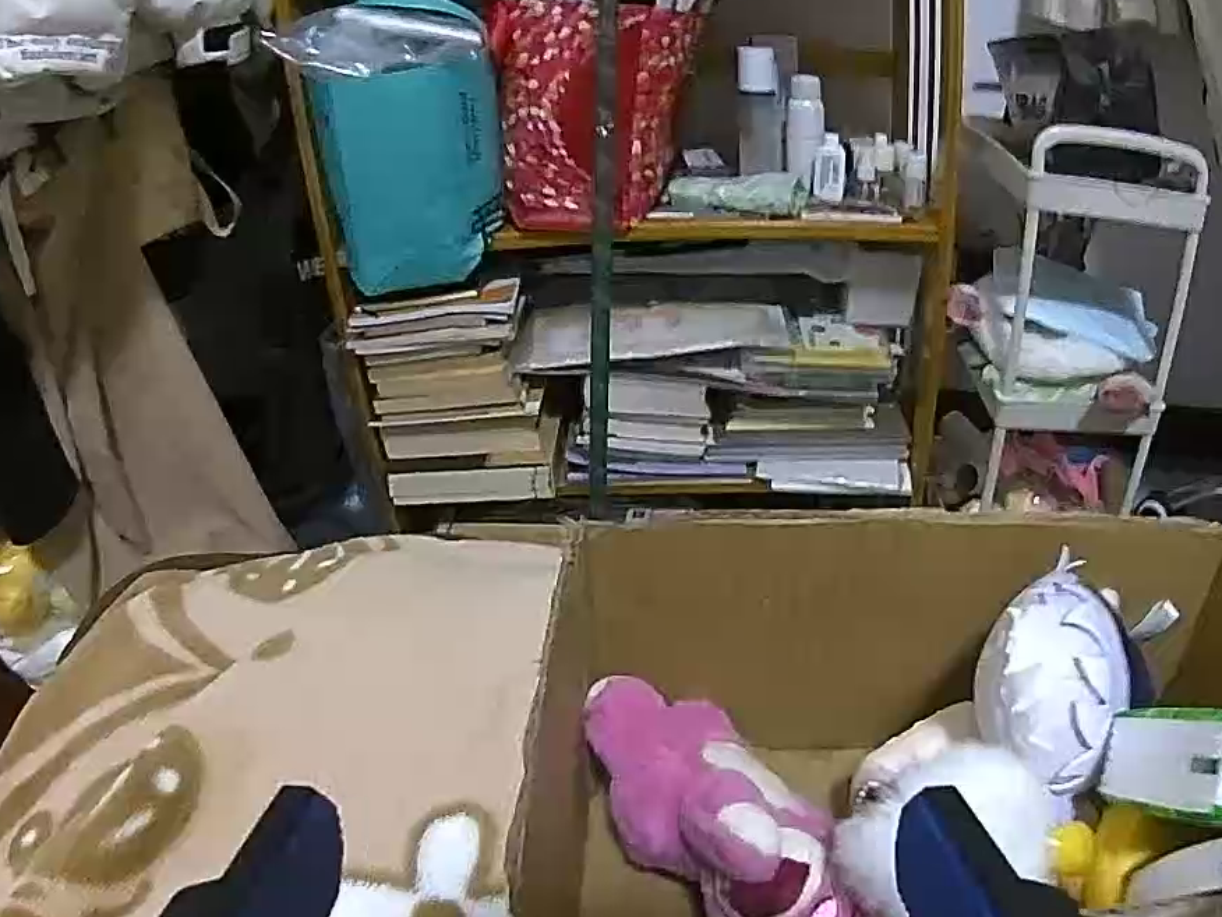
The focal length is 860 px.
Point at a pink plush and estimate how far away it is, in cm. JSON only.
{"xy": [698, 807], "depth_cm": 23.7}
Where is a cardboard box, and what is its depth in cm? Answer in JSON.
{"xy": [829, 631], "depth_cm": 29.4}
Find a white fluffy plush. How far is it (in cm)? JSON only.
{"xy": [1007, 794], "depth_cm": 20.5}
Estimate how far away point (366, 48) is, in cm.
70.0
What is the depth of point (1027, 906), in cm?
8.0
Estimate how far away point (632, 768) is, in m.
0.262
